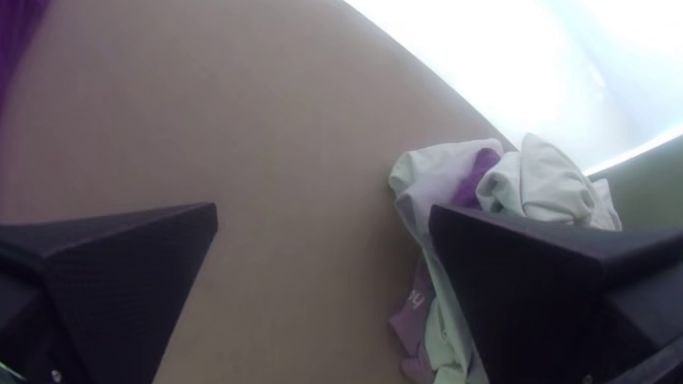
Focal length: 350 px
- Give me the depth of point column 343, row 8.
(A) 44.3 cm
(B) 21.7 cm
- (A)
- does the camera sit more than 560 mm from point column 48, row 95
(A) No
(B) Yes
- (A)
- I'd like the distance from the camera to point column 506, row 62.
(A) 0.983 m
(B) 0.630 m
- (B)
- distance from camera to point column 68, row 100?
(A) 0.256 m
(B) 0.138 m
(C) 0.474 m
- (A)
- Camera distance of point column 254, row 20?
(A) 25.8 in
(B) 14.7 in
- (B)
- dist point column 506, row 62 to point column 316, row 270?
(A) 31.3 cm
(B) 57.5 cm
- (B)
